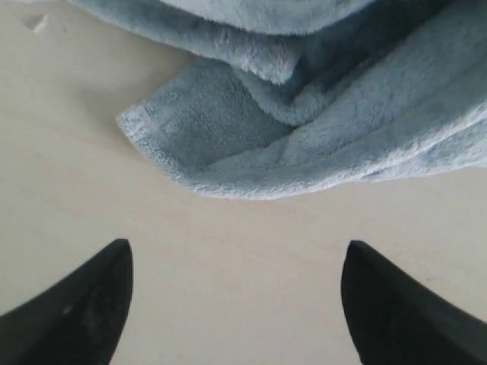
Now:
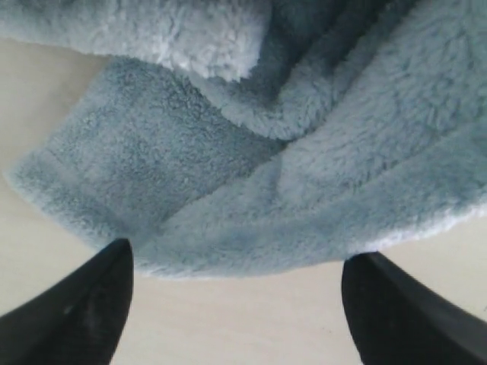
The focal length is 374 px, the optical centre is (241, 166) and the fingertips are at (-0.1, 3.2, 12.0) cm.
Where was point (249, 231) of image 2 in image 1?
[261, 173]
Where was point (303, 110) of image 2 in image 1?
[307, 109]
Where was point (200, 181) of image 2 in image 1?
[233, 145]
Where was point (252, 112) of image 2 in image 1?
[277, 106]
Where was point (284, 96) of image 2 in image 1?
[297, 99]
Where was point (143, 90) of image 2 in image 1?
[209, 83]
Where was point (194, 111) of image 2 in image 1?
[239, 101]
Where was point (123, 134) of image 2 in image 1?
[191, 107]
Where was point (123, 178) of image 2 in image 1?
[186, 134]
